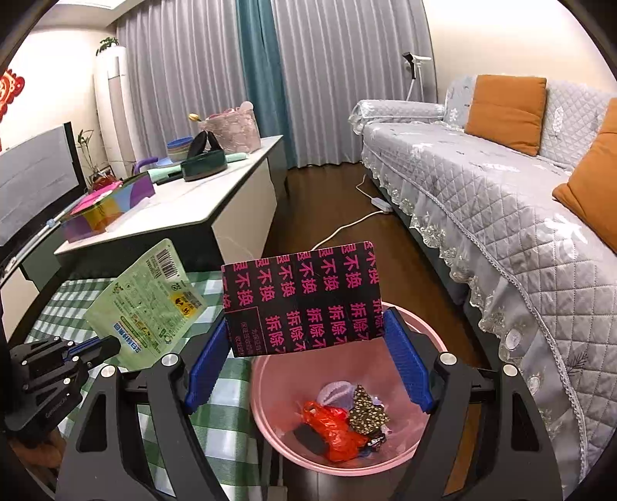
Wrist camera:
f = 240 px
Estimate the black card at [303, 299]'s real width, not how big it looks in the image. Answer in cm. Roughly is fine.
5cm

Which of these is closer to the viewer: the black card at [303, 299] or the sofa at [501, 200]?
the black card

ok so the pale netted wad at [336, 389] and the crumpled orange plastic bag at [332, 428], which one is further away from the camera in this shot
the pale netted wad

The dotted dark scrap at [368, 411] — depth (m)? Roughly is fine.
0.35m

